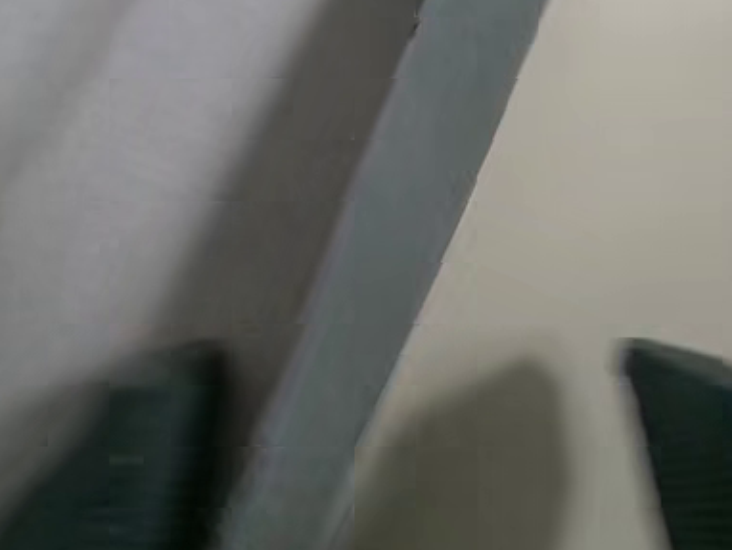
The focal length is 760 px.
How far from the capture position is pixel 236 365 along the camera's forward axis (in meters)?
0.10

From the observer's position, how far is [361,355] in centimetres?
9.4

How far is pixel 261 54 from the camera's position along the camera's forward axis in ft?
0.42

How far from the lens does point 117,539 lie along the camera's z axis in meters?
0.06

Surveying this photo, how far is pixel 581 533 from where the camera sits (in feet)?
0.34

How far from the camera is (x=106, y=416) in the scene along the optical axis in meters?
0.07

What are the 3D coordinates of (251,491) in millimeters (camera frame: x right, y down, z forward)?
(-12, 22, 77)

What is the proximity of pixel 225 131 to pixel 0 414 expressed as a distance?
5.5 centimetres

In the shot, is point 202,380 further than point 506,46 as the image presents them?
No

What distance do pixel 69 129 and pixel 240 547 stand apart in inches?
3.04

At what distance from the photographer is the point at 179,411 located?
7.3 centimetres

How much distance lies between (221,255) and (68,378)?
0.091 feet

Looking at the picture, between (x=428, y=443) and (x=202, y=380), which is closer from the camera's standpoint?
(x=202, y=380)

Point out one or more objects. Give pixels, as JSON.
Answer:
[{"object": "case", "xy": [376, 296]}]

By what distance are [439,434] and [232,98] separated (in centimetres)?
6.4

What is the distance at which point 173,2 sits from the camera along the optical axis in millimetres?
133

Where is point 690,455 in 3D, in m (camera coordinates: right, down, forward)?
(0.037, 0.020, 0.085)
